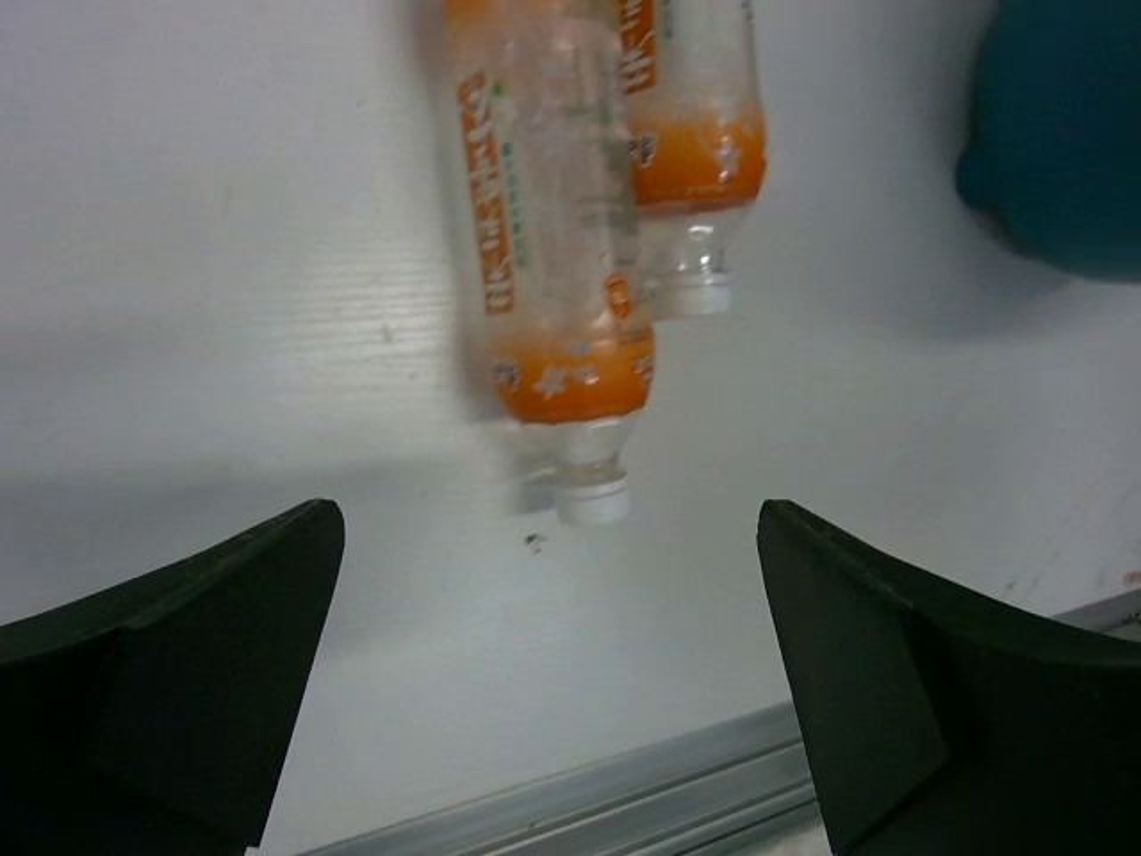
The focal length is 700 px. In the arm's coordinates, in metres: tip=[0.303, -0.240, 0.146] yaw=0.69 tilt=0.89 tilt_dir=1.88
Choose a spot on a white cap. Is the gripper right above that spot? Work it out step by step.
White cap: pixel (583, 503)
Where the gripper would land: (411, 454)
Offset right in the picture ~ 0.059 m
Offset up in the picture ~ -0.019 m
Picture right, in the arm's axes = (cos(yaw), sin(yaw)) = (cos(0.69), sin(0.69)) = (0.771, 0.637)
Picture up, in the arm's axes = (-sin(yaw), cos(yaw)) = (-0.637, 0.771)
Move = offset right * picture right + offset up * picture up = 0.059 * (0.771, 0.637) + (-0.019) * (-0.637, 0.771) = (0.058, 0.023) m
Target = tip + move = (0.303, -0.240) + (0.058, 0.023) = (0.361, -0.217) m
Length of the move = sqrt(0.058**2 + 0.023**2) = 0.062 m
Lined up (within 0.02 m)? 0.062 >= 0.02, so no
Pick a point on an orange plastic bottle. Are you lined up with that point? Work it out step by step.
Orange plastic bottle: pixel (699, 141)
Where the gripper would land: (411, 454)
Offset right in the picture ~ 0.095 m
Offset up in the picture ~ 0.117 m
Picture right, in the arm's axes = (cos(yaw), sin(yaw)) = (cos(0.69), sin(0.69)) = (0.771, 0.637)
Picture up, in the arm's axes = (-sin(yaw), cos(yaw)) = (-0.637, 0.771)
Move = offset right * picture right + offset up * picture up = 0.095 * (0.771, 0.637) + 0.117 * (-0.637, 0.771) = (-0.001, 0.151) m
Target = tip + move = (0.303, -0.240) + (-0.001, 0.151) = (0.302, -0.089) m
Length of the move = sqrt((-0.001)**2 + 0.151**2) = 0.151 m
Lined up (within 0.02 m)? 0.151 >= 0.02, so no
